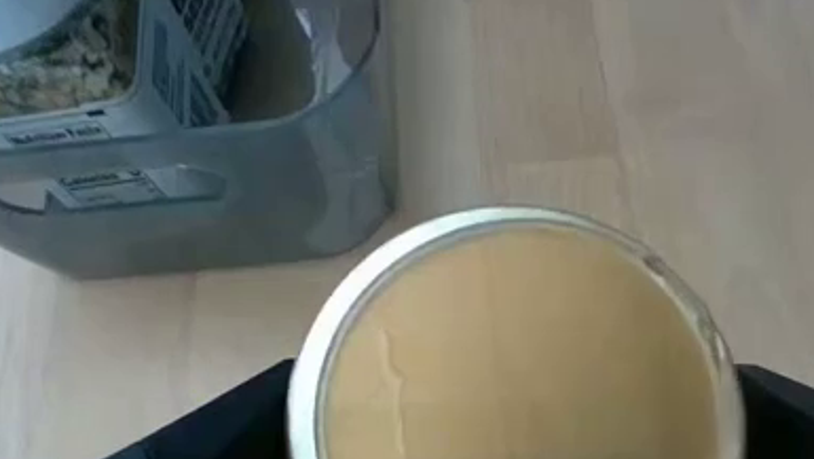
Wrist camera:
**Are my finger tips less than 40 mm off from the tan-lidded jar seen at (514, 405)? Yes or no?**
yes

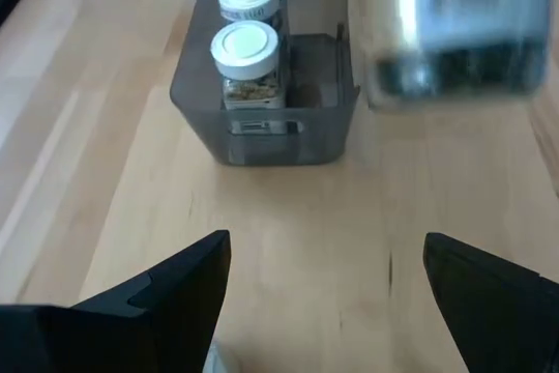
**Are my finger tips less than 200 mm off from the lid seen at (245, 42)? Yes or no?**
yes

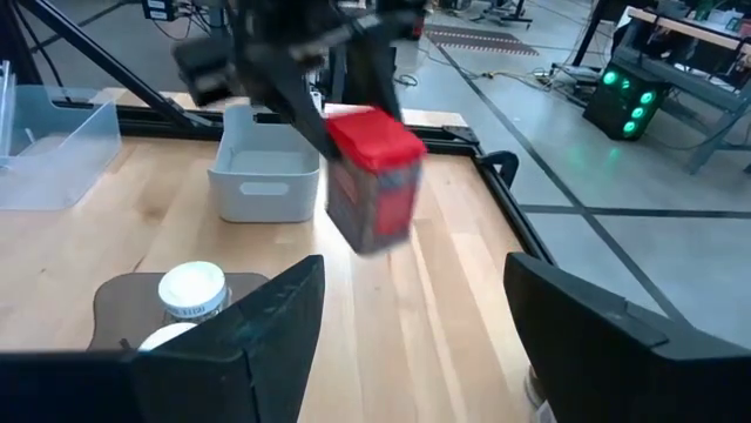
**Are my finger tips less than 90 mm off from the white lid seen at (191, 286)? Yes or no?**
no

